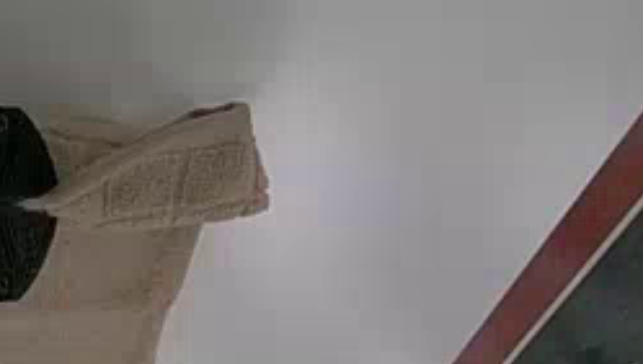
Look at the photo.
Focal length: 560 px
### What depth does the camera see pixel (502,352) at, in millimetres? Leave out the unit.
3417

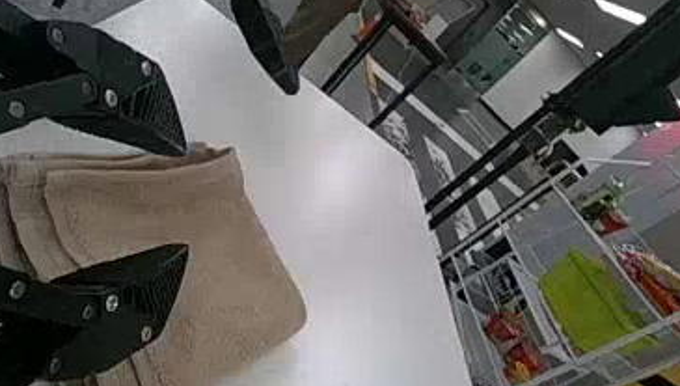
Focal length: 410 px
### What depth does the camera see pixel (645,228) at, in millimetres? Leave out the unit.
2055

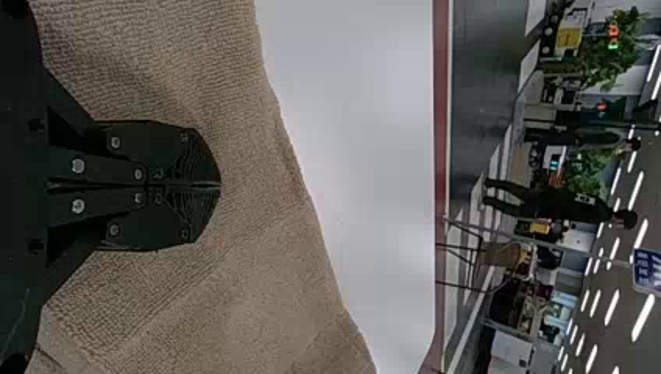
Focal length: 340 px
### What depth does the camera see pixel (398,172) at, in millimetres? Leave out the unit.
426

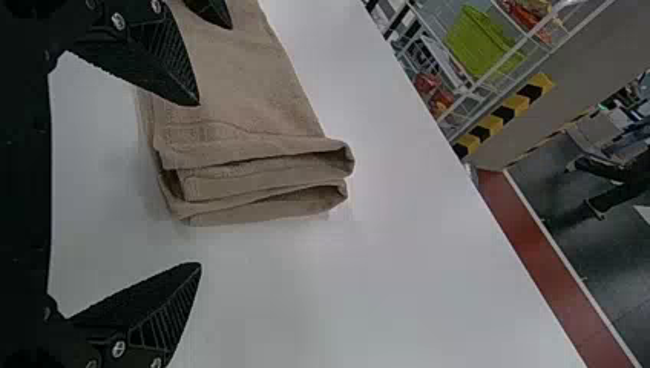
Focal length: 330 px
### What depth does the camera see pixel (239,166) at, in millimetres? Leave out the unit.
275

